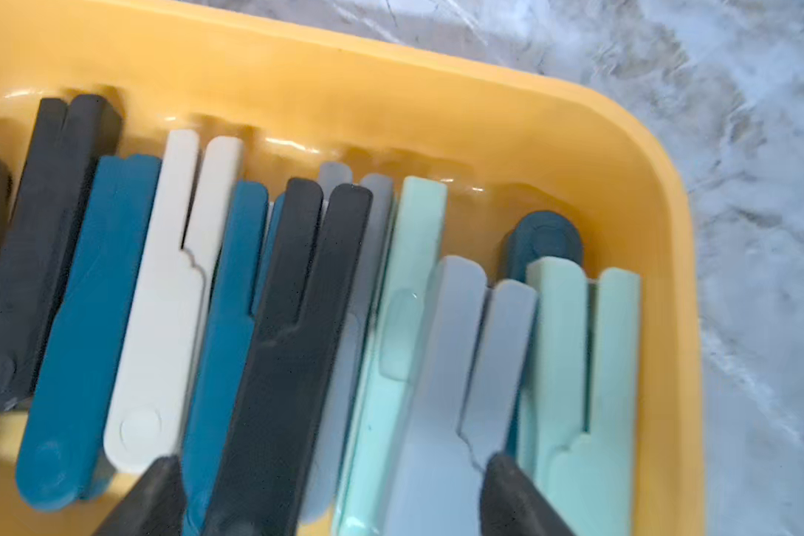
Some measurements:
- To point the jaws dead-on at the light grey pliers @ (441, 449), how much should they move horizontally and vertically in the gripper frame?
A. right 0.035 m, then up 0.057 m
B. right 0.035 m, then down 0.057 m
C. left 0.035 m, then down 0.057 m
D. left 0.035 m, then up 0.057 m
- B.
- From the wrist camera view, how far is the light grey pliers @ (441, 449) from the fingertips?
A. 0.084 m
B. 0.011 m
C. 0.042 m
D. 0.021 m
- A.
